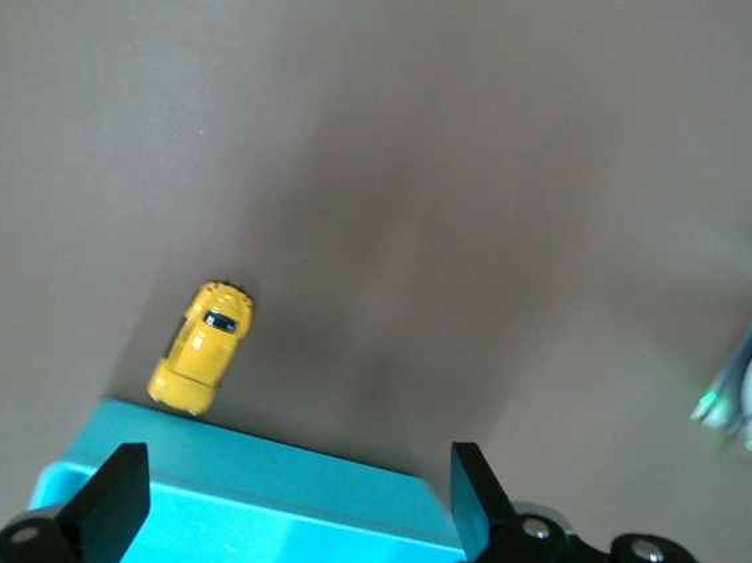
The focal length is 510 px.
Can u tell how long the car located at (204, 348) is
103 millimeters
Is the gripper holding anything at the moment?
No, nothing is held between its fingers.
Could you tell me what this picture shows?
A yellow toy car sits on a plain grey surface beside a bright blue object, with black gripper fingers at the bottom and part of a greyish object with green glints at the right edge.
Set the gripper width for the car located at (204, 348): how wide is it?
45 millimeters
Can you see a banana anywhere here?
No, there isn't one.
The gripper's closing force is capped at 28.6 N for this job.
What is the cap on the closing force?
28.6 N
